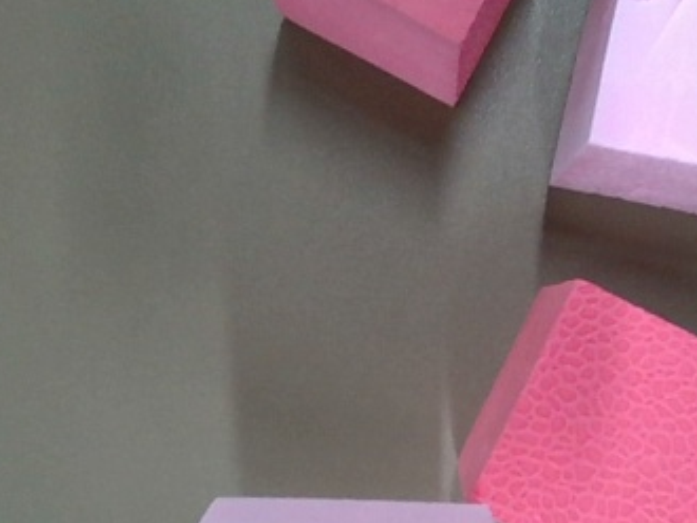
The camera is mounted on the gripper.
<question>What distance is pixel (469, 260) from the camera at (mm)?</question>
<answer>Looks like 249 mm.</answer>
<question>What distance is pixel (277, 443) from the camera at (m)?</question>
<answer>It's 0.252 m away.</answer>
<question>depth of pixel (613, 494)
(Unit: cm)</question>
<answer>18.2 cm from the camera.</answer>
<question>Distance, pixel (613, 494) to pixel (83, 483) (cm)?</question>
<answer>~16.5 cm</answer>
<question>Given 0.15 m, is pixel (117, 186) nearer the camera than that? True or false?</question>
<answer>False.</answer>
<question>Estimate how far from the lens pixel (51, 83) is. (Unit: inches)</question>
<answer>Estimated at 10.4 in.</answer>
